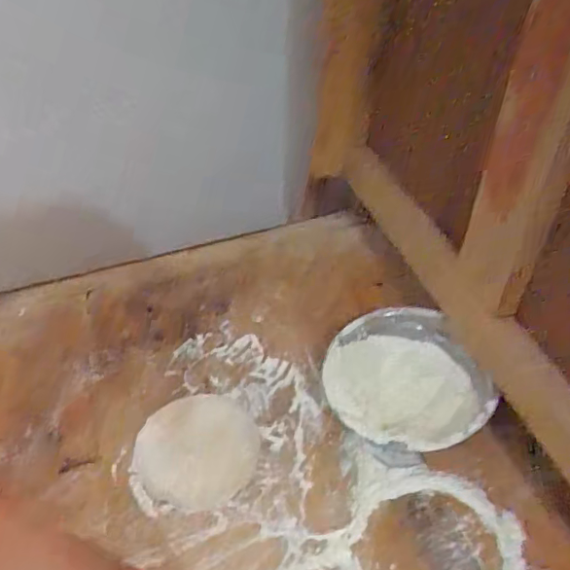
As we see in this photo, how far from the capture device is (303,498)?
0.444 m

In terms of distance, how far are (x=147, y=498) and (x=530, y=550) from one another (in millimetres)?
301

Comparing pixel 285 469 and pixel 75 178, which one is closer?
pixel 285 469

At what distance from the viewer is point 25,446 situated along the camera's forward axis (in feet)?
1.615

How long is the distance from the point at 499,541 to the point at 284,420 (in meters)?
0.197

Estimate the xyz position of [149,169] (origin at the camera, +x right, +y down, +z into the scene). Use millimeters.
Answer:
(-172, -146, 689)

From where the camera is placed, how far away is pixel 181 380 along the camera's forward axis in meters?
0.539

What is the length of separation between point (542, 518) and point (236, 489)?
0.239m

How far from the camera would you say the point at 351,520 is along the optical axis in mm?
430

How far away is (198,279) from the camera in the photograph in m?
0.650

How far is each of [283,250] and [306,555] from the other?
14.23 inches

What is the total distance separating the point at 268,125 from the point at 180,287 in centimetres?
21.2

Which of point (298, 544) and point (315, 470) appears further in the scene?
point (315, 470)

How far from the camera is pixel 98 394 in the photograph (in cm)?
53.6

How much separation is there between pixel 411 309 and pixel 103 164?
0.433 m

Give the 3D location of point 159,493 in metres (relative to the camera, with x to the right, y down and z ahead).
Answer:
(-0.105, 0.174, 0.455)

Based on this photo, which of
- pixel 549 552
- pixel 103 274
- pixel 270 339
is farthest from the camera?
pixel 103 274

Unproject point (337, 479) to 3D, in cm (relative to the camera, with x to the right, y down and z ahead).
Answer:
(4.4, 16.2, 45.5)

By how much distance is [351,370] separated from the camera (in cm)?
48.5

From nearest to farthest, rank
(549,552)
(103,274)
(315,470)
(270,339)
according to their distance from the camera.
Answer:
(549,552) < (315,470) < (270,339) < (103,274)

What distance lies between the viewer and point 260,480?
0.455 metres

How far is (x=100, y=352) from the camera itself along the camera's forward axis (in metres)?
0.579
